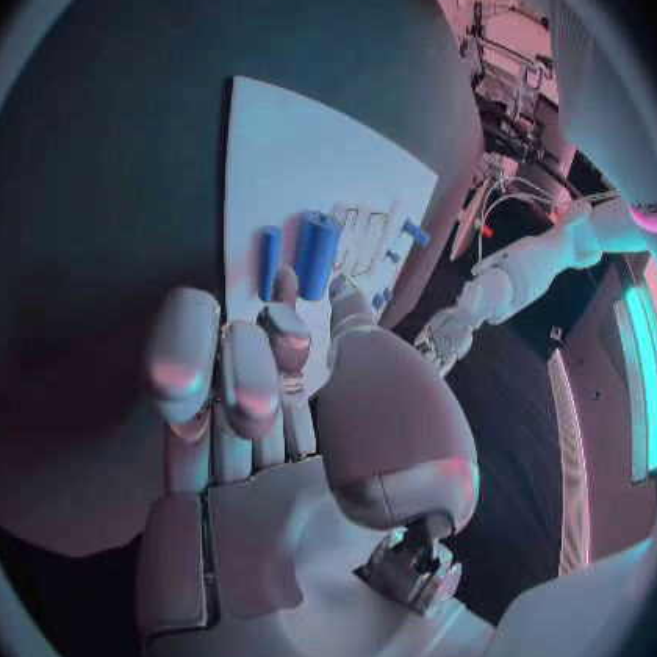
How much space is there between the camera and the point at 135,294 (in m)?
0.095

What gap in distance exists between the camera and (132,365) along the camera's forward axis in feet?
0.362

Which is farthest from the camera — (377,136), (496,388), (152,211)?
(496,388)

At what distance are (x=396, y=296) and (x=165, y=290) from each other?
503mm

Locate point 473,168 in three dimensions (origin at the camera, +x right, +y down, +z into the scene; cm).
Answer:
(45.8, -40.4, 50.6)

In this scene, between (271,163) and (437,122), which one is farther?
(437,122)

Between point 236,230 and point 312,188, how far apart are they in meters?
0.068

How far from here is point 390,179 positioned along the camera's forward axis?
228 millimetres

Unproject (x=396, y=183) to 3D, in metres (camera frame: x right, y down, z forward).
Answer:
(0.090, -0.150, 0.244)

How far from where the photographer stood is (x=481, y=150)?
486 millimetres

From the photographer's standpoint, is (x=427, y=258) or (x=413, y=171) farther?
(x=427, y=258)

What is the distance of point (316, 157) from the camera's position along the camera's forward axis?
0.475 feet

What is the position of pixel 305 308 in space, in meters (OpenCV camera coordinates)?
(-0.026, -0.018, 0.239)

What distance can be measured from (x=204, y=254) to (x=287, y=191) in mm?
70

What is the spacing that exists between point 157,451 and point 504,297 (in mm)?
576

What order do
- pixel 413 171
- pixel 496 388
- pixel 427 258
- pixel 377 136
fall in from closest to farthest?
pixel 377 136, pixel 413 171, pixel 427 258, pixel 496 388

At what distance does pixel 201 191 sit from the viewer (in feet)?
0.329

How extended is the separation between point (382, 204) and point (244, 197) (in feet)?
0.598

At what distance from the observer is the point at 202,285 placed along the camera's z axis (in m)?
0.133

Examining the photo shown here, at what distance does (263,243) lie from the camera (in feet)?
0.459

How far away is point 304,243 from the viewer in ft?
0.540

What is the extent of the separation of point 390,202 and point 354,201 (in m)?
0.079

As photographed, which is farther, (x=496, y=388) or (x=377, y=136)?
(x=496, y=388)
